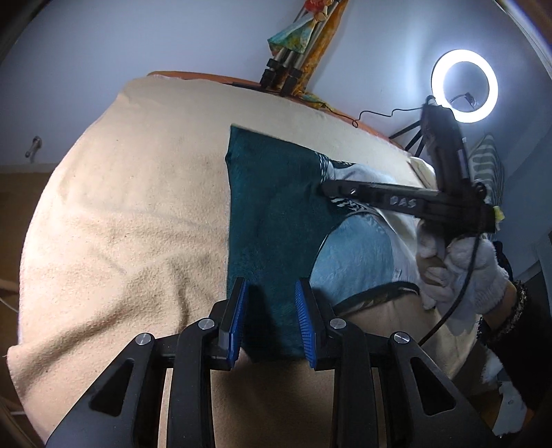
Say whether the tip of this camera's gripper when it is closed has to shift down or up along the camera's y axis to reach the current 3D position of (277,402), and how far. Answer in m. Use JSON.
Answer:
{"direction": "down", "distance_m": 0.075}

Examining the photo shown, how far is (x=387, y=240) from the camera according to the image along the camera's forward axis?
169mm

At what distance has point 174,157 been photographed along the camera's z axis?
0.594 feet

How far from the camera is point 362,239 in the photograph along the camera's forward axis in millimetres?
162

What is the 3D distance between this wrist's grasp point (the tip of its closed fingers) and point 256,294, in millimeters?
12

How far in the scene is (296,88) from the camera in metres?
0.380

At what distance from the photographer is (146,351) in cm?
5.6

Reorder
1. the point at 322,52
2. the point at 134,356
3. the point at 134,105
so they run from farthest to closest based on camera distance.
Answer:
the point at 322,52 → the point at 134,105 → the point at 134,356

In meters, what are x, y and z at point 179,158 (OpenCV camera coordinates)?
(-0.091, -0.071, 0.184)

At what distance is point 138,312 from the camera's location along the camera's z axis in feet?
0.341

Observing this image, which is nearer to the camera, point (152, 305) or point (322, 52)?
point (152, 305)

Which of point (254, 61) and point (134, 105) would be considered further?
point (254, 61)

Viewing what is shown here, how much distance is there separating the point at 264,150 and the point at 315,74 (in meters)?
0.380

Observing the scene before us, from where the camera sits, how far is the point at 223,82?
0.343m

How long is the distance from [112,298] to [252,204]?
0.121 meters

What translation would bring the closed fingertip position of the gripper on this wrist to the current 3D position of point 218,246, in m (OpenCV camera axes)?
(-0.039, -0.024, 0.019)

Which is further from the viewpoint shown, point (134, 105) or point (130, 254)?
point (134, 105)

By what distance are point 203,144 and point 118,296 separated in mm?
172

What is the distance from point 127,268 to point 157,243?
0.028 metres

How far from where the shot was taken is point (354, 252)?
155mm

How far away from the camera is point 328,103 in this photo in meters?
0.472

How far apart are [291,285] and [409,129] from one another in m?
0.689

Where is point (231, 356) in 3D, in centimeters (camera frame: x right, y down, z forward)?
(-1.5, 4.4, 6.4)

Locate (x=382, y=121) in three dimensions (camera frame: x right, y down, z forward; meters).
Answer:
(0.335, -0.336, 0.523)

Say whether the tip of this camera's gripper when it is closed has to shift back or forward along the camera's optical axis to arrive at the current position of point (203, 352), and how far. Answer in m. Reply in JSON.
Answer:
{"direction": "back", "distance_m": 0.070}

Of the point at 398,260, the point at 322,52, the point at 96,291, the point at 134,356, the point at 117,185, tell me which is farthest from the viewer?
the point at 322,52

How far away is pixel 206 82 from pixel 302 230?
334mm
